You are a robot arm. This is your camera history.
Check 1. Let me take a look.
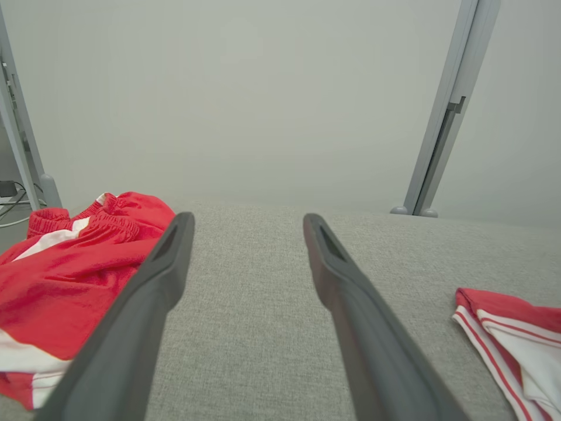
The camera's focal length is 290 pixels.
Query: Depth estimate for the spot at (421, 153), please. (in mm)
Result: 663 millimetres
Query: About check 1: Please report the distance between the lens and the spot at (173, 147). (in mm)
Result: 690 millimetres
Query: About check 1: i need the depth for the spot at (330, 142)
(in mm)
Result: 659 millimetres
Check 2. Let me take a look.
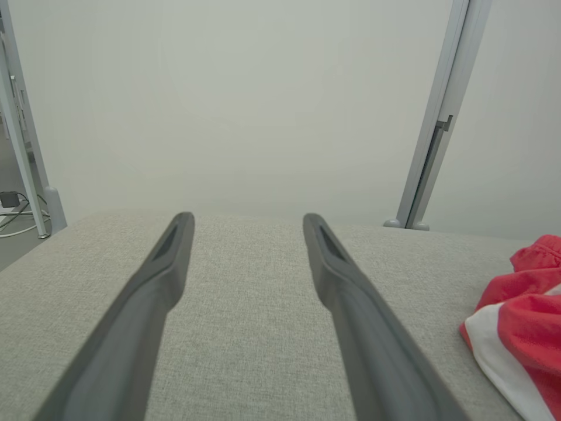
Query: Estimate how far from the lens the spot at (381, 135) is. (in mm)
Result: 661 millimetres
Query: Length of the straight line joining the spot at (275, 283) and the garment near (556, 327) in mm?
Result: 217 millimetres
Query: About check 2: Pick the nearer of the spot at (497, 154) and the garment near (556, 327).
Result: The garment near (556, 327)
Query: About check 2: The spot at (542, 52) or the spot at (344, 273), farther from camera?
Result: The spot at (542, 52)
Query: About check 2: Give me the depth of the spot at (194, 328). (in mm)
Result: 243 millimetres
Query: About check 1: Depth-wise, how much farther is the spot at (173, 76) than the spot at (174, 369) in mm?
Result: 417 millimetres
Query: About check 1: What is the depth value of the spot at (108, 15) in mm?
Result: 556 millimetres
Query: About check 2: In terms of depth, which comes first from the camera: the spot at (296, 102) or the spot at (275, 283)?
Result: The spot at (275, 283)
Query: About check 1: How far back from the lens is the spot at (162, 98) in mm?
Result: 633 millimetres
